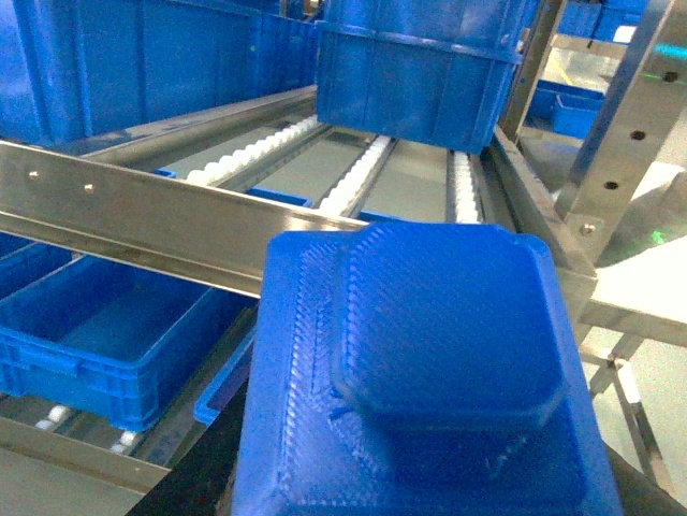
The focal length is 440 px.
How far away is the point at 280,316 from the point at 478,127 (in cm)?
76.8

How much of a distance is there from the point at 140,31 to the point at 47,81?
0.131 metres

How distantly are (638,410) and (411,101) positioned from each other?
3.385 ft

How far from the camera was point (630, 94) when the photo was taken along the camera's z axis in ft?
1.206

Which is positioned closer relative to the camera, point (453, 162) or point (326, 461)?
point (326, 461)

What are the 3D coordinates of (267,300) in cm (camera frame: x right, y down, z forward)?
(-1.3, 0.5, 6.6)

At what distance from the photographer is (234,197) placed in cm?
36.2

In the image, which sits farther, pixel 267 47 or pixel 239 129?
pixel 267 47

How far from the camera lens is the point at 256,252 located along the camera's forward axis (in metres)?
0.386

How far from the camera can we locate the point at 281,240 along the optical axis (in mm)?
70

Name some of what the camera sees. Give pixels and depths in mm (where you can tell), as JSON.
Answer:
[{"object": "bottom shelf", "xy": [76, 441], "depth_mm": 728}, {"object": "empty blue bin", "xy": [97, 324]}]

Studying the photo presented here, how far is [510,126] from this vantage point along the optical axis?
3.288 ft

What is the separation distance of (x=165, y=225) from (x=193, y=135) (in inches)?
8.71

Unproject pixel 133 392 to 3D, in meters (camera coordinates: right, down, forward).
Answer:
(-0.370, 0.208, 0.725)

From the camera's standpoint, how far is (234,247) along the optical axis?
390mm

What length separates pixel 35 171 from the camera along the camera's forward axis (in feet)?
1.288

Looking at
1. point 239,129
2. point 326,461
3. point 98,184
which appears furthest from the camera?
point 239,129

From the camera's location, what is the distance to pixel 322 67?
760 mm
